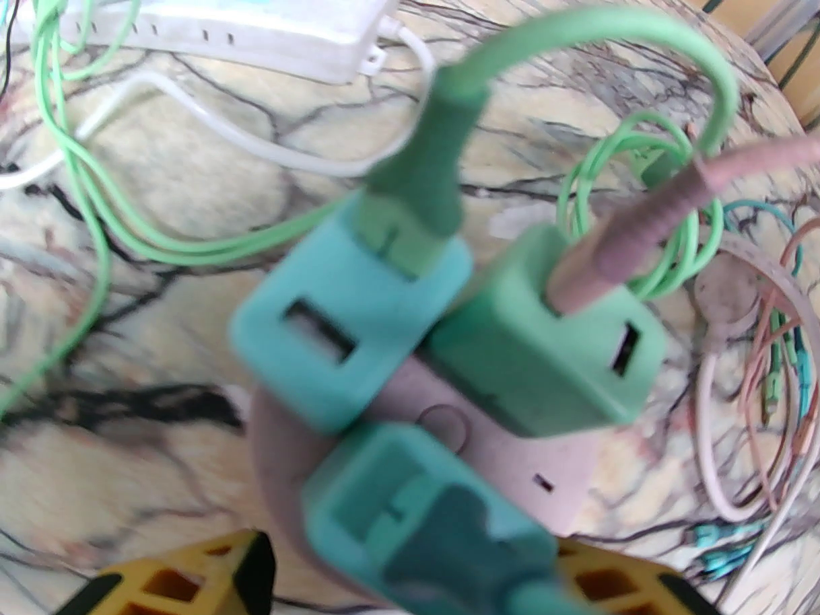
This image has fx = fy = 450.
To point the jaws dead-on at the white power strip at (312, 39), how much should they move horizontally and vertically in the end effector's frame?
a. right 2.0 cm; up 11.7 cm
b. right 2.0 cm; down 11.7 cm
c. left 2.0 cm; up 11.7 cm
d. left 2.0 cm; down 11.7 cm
c
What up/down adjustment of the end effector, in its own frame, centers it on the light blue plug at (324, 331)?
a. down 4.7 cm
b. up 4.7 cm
b
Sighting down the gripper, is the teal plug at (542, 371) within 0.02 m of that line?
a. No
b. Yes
a
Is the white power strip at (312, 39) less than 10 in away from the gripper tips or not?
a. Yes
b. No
a
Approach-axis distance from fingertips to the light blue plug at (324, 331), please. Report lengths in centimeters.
0.8 cm
